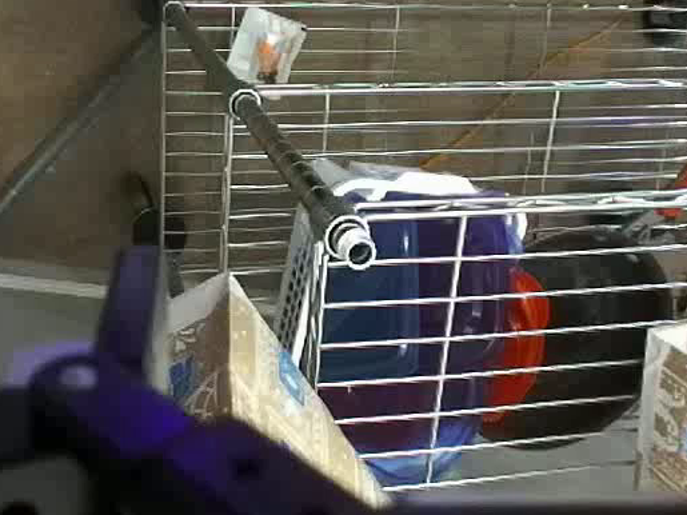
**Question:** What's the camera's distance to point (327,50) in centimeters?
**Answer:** 162 centimetres

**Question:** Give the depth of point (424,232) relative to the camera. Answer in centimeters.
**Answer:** 81 centimetres

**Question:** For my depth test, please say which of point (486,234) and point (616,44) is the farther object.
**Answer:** point (616,44)

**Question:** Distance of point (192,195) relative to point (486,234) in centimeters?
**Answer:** 83 centimetres

